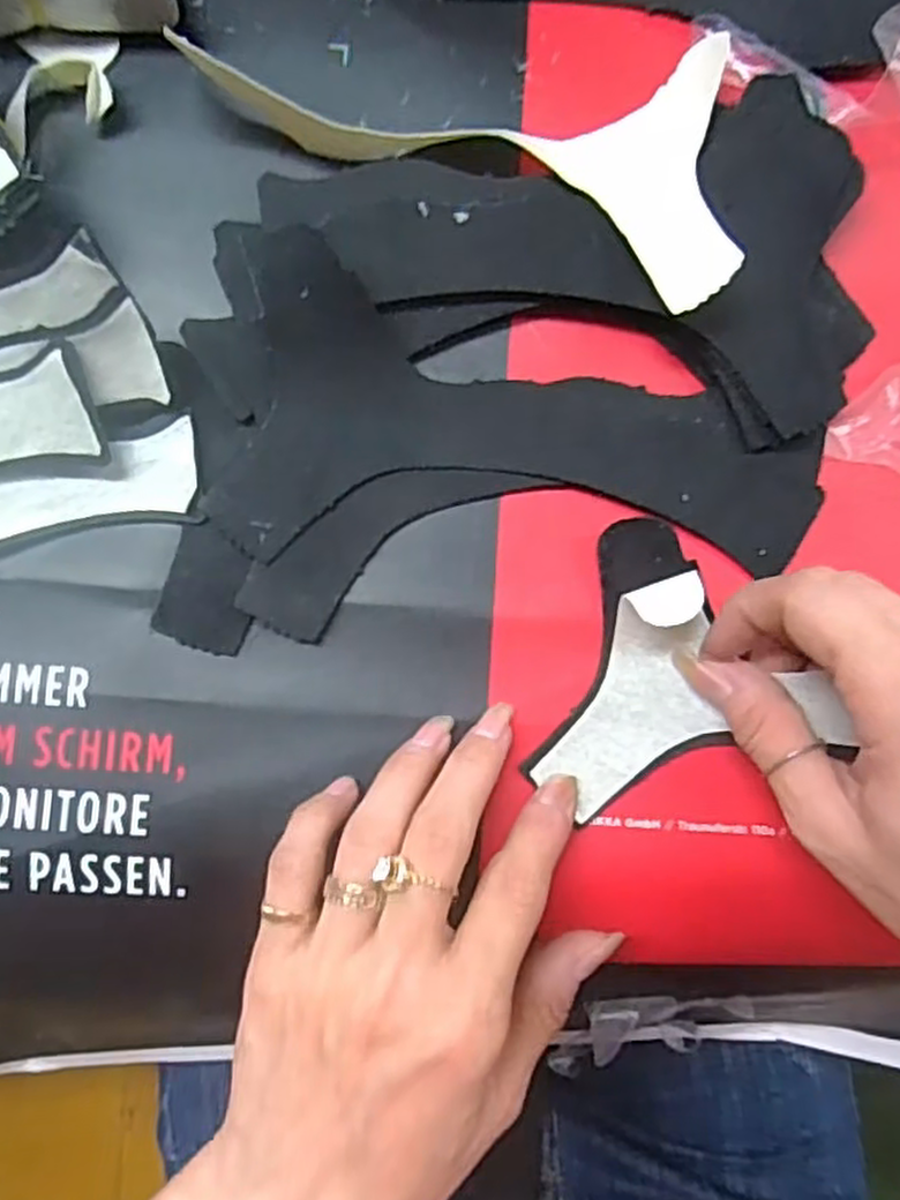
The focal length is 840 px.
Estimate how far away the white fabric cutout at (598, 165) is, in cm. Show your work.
Endpoints: (163, 34), (731, 38)
True size ≈ 17.6 cm
Size in the image = √((731 − 163)² + (38 − 34)²) = 568 px
Distance from the camera = focal length × true size ÷ size in the image = 840 × 17.6 ÷ 568 = 26.0 cm
